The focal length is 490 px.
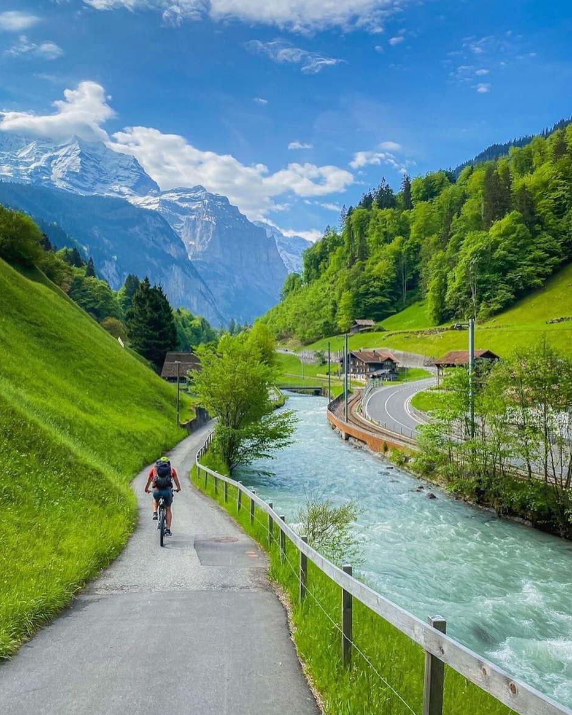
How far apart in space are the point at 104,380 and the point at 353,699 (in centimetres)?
4165

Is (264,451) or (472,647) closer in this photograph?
(472,647)

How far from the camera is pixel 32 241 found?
6019 cm

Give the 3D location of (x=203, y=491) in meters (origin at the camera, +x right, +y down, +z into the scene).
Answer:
(-4.58, 7.40, 27.37)

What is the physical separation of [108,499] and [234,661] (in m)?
12.0

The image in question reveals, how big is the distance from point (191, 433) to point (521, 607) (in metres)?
44.2

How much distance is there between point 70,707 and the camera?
5.02 metres

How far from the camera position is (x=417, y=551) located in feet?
67.1

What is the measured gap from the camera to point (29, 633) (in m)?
6.93

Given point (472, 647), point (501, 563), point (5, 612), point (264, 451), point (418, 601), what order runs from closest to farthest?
point (5, 612) < point (472, 647) < point (418, 601) < point (501, 563) < point (264, 451)

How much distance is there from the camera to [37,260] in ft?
201

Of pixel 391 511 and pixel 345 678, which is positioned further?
pixel 391 511

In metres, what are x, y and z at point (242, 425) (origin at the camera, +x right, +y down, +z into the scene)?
(-3.15, 4.98, 35.86)

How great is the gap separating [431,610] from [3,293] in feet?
138

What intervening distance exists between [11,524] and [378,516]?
62.3ft

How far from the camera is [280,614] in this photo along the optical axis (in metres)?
8.08

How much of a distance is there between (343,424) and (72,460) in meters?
38.8

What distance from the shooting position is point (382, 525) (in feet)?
79.3

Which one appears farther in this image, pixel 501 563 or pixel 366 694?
pixel 501 563

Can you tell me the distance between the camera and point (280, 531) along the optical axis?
1106cm

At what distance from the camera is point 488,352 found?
78.8m

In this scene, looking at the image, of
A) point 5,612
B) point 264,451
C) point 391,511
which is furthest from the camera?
point 264,451

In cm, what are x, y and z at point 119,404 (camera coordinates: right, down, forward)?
(-1384, 393, 4111)
